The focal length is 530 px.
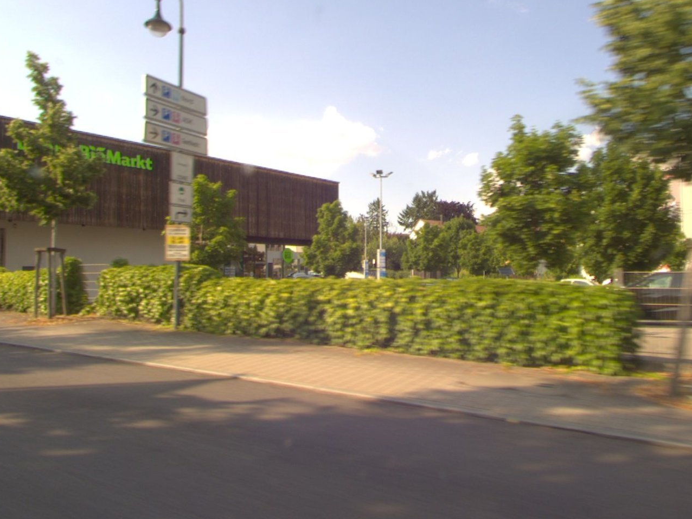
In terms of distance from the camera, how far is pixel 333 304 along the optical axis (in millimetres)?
8721

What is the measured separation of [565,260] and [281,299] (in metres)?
8.65

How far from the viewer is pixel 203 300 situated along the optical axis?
1063 cm

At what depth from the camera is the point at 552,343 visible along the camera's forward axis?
690 centimetres

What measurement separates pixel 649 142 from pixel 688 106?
0.55 meters

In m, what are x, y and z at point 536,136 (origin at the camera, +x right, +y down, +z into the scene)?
(5.35, -3.31, 14.69)

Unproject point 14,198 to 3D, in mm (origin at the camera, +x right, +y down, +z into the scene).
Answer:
(-7027, -1248, 11583)

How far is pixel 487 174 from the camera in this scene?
15338 mm

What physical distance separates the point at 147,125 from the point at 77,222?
25.6 metres

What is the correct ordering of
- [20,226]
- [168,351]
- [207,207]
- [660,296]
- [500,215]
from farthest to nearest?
[20,226], [207,207], [500,215], [168,351], [660,296]

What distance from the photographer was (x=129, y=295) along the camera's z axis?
39.0 ft

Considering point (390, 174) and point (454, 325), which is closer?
point (454, 325)

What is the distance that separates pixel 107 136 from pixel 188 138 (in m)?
26.2

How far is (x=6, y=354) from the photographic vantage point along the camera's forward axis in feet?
28.6

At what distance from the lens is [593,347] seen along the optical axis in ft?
22.0

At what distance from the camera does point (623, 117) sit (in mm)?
5940

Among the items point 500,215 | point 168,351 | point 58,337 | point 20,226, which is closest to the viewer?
point 168,351

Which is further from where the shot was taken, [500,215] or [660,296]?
[500,215]

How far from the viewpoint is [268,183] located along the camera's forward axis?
43.8m

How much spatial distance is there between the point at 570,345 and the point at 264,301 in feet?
17.3

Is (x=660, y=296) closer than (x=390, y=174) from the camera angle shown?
Yes

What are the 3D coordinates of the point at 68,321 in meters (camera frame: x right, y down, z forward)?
(-6.18, 1.33, 12.15)

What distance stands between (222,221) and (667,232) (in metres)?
19.3
